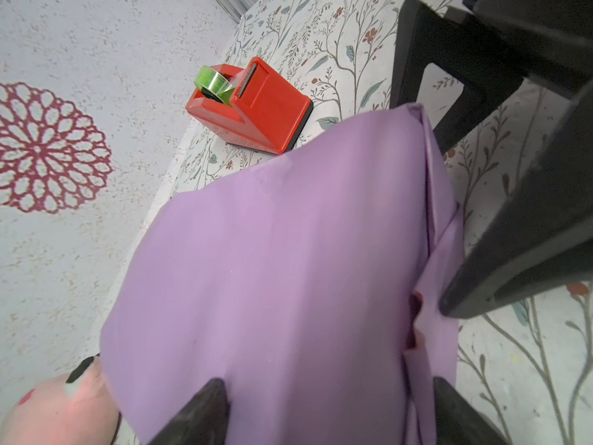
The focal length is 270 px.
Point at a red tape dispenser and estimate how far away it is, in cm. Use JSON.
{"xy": [263, 119], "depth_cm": 24.7}
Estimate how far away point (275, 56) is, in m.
0.39
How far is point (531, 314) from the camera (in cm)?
11.3
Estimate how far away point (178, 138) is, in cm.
53.9
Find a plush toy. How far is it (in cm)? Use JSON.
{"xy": [60, 426], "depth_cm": 24.4}
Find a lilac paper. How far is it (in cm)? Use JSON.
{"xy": [282, 262], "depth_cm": 10.4}
